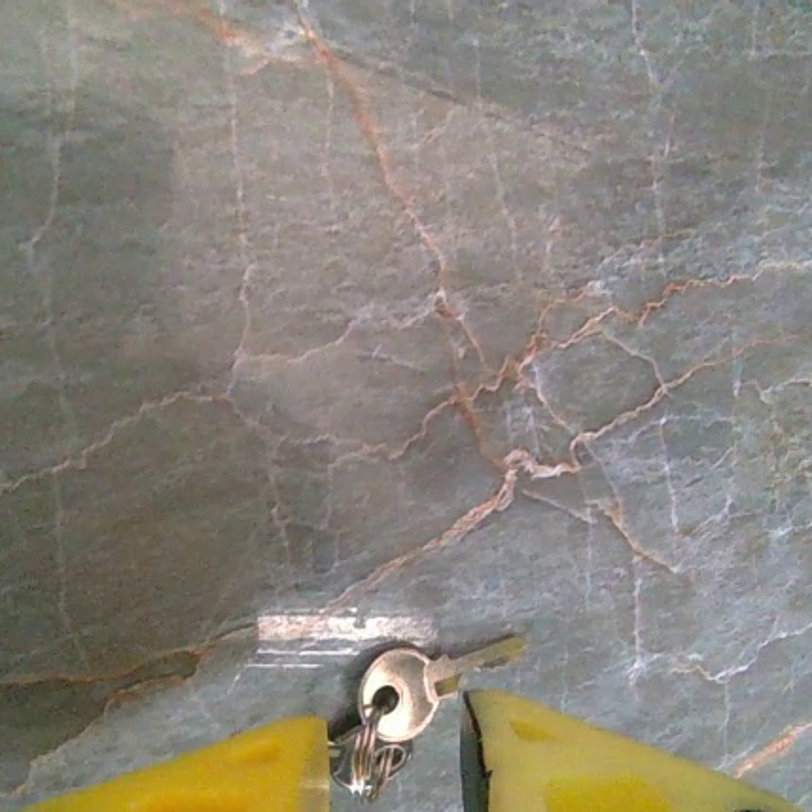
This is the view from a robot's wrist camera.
(1) how much distance between gripper fingers and the key at (x=423, y=684)
Solution: about 2.6 centimeters
